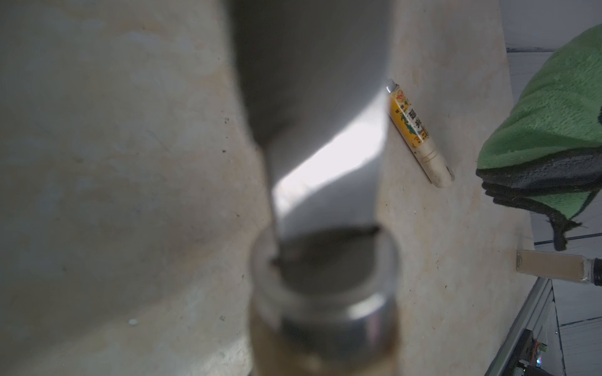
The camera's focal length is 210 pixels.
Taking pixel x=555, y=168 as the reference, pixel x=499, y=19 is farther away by 25.2 centimetres.
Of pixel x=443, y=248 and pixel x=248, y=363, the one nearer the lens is pixel x=248, y=363.
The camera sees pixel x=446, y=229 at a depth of 27.8 centimetres.
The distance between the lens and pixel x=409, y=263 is 23.4 centimetres.
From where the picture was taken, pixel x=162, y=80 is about 11.9 centimetres away.
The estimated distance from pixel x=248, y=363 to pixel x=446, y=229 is 27.0 centimetres.
